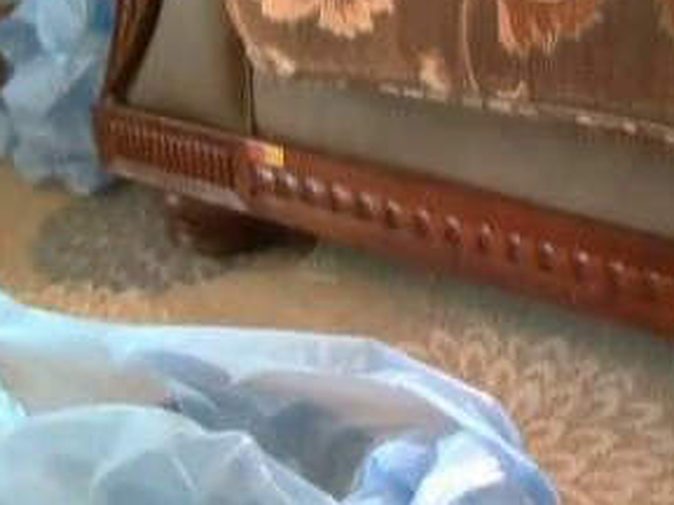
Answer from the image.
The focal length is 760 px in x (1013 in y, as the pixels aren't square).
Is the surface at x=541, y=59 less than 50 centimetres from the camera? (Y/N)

N

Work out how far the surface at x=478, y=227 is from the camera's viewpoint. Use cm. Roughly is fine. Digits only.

87

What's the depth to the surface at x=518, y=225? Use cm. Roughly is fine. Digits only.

85

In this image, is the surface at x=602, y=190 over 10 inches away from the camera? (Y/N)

Y

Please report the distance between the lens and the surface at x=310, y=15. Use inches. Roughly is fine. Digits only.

32

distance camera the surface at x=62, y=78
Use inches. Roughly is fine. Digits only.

52

